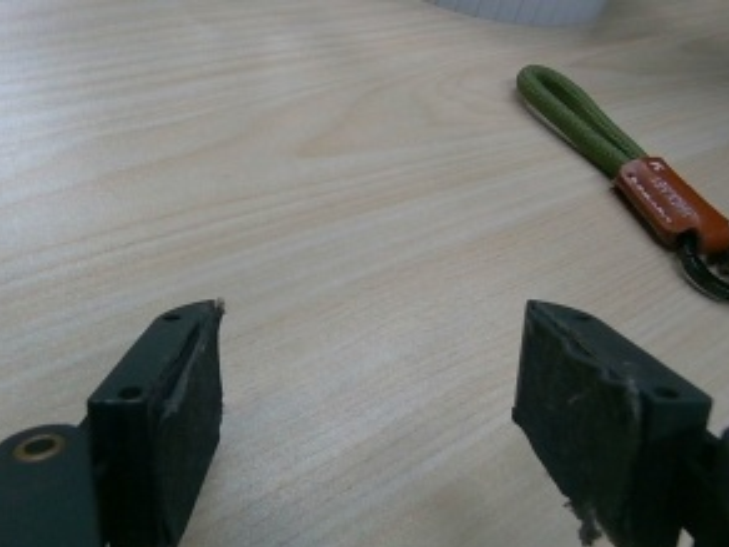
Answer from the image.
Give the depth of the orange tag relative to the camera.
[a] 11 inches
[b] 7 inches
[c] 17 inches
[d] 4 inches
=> [b] 7 inches
